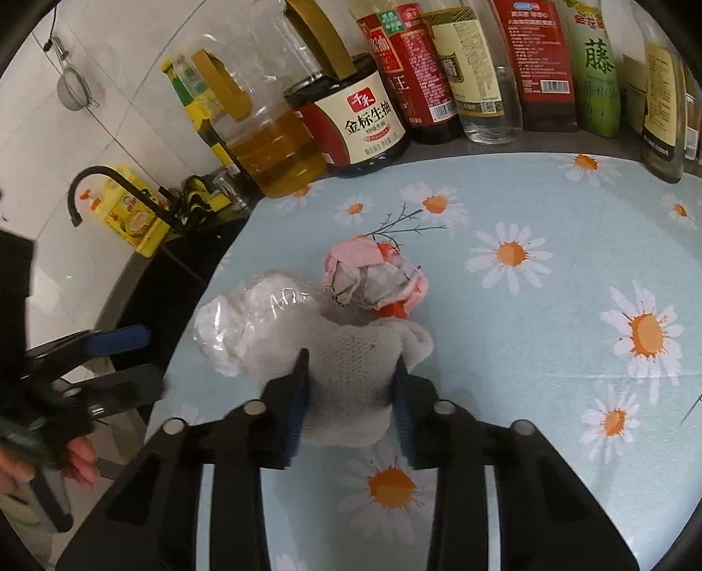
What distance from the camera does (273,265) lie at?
25.2 cm

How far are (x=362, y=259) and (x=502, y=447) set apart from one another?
0.108 m

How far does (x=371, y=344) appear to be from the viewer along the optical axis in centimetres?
11.1

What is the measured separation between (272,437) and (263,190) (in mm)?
335

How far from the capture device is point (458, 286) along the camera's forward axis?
0.154m

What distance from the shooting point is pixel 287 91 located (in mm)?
225

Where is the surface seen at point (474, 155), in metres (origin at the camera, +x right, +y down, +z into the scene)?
(0.115, -0.120, 0.213)

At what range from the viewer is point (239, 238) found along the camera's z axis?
31.8cm

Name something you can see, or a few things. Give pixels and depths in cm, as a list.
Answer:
- smooth daisy-print table cover [550, 352]: 10.8 cm

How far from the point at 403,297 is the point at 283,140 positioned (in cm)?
24.8

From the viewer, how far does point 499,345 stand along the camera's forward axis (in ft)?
0.407

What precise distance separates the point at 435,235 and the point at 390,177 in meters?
0.098

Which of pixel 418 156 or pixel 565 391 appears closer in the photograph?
pixel 565 391

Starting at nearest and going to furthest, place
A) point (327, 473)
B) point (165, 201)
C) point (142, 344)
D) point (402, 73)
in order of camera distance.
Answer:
point (327, 473)
point (142, 344)
point (402, 73)
point (165, 201)

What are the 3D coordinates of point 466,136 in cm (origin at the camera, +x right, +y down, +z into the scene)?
(12.0, -15.6, 23.6)

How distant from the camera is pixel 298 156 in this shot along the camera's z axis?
29.7cm

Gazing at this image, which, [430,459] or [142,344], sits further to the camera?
[142,344]

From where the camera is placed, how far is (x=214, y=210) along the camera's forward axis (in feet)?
1.414
